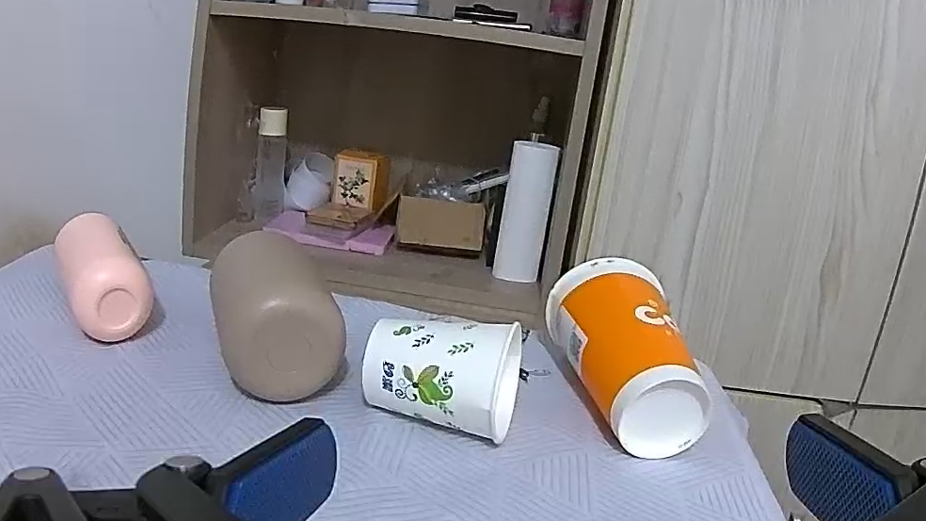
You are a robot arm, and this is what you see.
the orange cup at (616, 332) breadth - 2.7 in
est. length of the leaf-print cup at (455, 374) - 3.5 in
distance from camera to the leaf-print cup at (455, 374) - 14.6 in
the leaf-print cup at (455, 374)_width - 2.3 in
